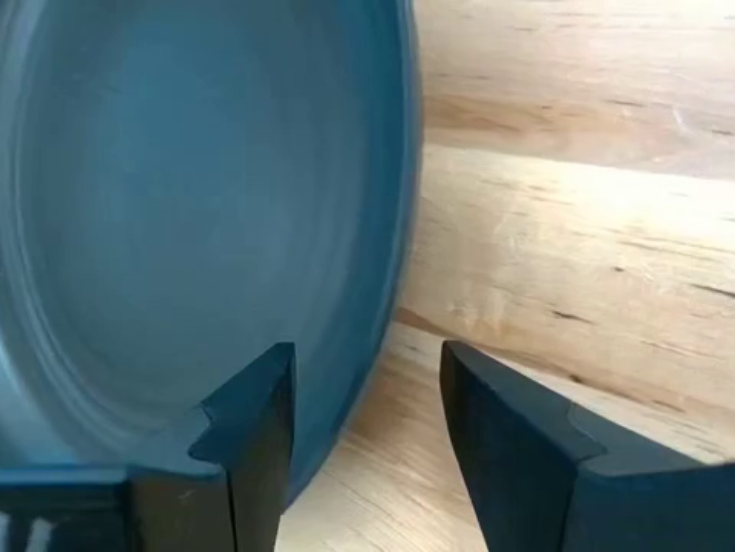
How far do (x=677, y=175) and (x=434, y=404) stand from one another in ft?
0.249

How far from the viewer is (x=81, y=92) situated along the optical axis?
0.196 meters

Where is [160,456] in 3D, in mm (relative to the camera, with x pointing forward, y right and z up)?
(58, -25, -22)

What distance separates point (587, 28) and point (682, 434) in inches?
3.48

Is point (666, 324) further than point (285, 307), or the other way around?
point (285, 307)

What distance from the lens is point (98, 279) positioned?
198mm

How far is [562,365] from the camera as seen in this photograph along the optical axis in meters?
0.118

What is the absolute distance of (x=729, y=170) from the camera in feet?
0.332

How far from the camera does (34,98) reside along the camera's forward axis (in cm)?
21.0

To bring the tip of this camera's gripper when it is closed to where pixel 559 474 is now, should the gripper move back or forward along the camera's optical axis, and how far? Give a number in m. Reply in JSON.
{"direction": "back", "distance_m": 0.047}

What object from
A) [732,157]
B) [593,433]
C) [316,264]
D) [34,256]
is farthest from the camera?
[34,256]

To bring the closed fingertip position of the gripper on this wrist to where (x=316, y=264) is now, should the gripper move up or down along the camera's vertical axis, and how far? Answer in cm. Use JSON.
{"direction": "up", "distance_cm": 2.2}

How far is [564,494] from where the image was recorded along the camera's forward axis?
0.062 metres

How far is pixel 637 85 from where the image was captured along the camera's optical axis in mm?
108

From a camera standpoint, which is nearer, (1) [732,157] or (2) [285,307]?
(1) [732,157]

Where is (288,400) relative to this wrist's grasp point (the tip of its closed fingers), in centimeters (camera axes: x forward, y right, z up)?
(-1.9, -1.7, -0.4)

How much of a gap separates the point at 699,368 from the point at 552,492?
0.197 feet

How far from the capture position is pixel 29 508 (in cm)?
3.4

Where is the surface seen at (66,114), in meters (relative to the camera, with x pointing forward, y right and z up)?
(0.202, -0.129, 0.069)

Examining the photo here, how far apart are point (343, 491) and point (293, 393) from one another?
72 millimetres

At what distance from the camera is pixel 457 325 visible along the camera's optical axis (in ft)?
0.424

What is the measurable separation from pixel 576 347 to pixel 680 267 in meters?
0.026

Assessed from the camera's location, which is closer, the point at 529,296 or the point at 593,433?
the point at 593,433

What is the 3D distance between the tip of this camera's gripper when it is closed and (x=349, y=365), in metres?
0.038

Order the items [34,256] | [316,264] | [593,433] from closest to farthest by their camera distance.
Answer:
1. [593,433]
2. [316,264]
3. [34,256]

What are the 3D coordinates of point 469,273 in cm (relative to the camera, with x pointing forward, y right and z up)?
(12.7, 2.5, 0.1)

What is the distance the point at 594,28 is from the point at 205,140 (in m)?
0.118
